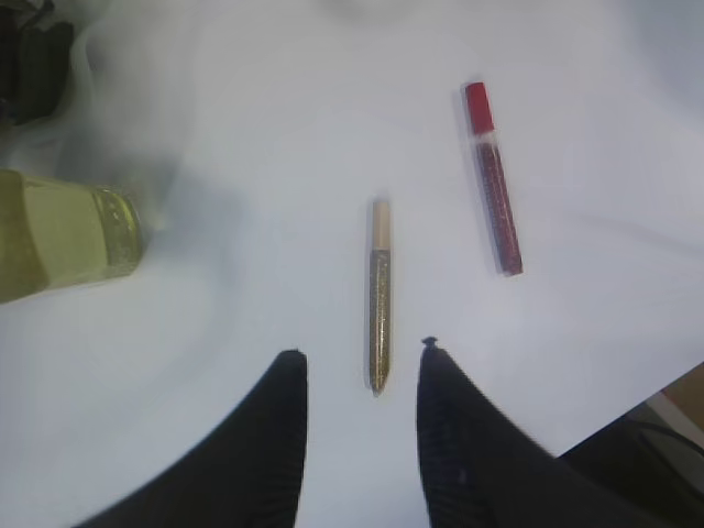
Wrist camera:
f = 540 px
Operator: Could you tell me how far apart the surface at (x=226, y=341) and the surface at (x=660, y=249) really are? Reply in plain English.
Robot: Approximately 12.0in.
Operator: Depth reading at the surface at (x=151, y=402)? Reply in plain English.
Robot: Close to 14.4in.
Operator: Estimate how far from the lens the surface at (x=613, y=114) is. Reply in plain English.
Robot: I'd say 14.7in.
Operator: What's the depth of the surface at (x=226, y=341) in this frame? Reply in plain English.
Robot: I'd say 14.4in.
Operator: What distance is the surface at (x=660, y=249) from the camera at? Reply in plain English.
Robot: Roughly 14.9in.
